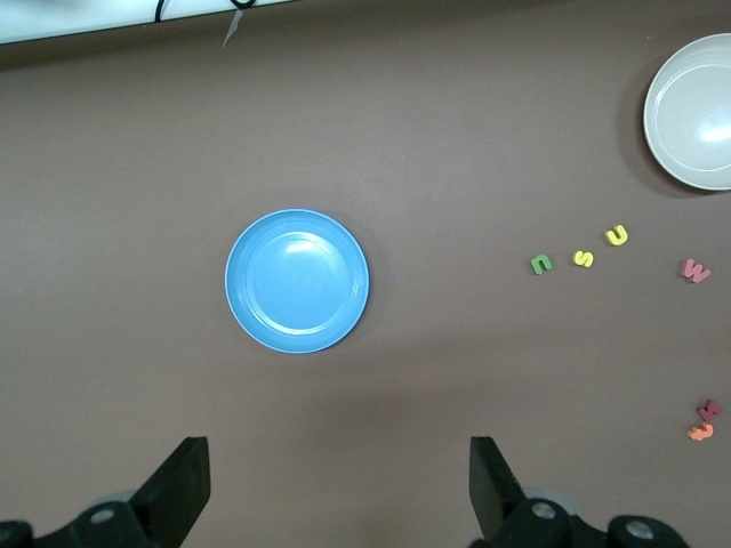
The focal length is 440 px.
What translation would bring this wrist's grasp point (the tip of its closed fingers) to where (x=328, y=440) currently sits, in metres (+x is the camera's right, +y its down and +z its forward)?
(-0.049, 0.171, 0.475)

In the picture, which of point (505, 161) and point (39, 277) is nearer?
point (505, 161)

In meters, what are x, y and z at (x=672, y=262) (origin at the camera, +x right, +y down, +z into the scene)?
(0.417, -0.023, 0.603)

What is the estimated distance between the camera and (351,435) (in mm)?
637

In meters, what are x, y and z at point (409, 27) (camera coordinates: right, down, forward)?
(0.055, -0.343, 0.600)

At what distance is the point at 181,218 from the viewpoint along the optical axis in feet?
2.07

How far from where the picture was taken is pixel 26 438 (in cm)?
66.1

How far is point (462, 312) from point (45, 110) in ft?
2.17

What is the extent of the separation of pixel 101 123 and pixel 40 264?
22.4cm

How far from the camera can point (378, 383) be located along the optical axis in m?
0.63

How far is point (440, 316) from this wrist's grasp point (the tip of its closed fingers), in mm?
471

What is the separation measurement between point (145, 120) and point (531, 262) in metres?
0.58

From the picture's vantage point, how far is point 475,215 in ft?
2.01

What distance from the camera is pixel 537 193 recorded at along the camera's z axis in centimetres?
60.6

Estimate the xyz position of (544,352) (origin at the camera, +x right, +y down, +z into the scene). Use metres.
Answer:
(0.245, 0.103, 0.618)

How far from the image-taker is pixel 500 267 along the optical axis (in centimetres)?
61.4

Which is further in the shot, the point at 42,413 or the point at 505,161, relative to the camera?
the point at 42,413

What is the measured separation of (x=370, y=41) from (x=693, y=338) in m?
0.61

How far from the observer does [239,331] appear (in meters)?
0.64

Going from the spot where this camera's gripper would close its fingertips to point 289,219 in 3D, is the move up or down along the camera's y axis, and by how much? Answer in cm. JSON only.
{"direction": "up", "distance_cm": 14.4}

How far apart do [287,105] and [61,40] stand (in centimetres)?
33.7

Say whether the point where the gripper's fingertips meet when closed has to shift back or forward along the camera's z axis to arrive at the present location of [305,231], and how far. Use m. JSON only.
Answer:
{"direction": "forward", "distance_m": 0.451}

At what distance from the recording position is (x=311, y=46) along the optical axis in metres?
0.61

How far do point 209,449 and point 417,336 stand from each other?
13.72 inches
